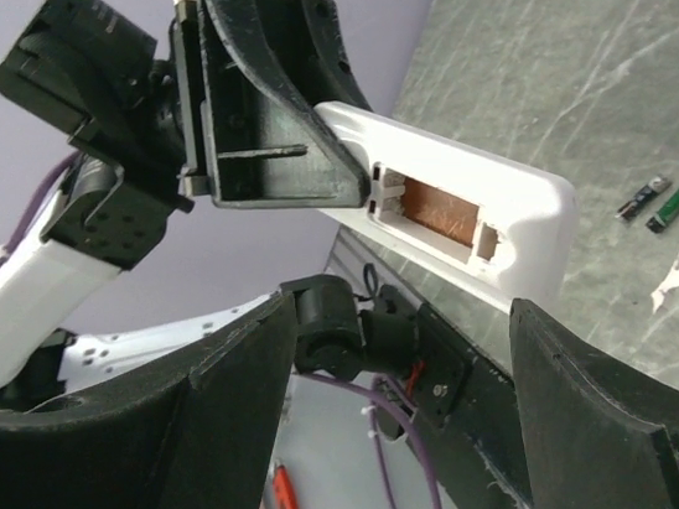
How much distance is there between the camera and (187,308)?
79.6 cm

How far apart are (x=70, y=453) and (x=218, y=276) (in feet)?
2.445

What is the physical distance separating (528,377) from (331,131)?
135 mm

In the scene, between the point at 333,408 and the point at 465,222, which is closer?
the point at 465,222

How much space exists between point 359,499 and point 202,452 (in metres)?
0.569

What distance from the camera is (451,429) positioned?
1.586ft

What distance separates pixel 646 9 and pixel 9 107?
66.9 centimetres

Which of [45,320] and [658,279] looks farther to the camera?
[45,320]

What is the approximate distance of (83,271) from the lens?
1.284ft

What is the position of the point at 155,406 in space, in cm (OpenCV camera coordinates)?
(-2.5, 2.1, 7.9)

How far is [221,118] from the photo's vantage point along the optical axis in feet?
0.806

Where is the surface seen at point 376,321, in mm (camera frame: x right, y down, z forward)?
(38, 66, 533)

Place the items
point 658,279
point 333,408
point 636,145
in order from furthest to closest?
point 333,408 → point 636,145 → point 658,279

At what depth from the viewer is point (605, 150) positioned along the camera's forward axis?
38.9 cm

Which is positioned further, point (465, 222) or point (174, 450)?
point (465, 222)

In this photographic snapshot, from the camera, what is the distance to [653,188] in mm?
337

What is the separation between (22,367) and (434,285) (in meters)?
0.366

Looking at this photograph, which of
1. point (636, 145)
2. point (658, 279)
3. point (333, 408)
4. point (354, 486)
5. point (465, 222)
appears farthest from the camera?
point (333, 408)

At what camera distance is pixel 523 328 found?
120 mm

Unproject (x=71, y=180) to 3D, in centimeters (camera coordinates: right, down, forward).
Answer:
(-17.7, -5.0, 38.8)

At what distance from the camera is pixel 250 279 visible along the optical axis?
80.9 cm

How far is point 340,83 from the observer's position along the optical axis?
0.248 m

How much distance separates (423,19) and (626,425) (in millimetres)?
772
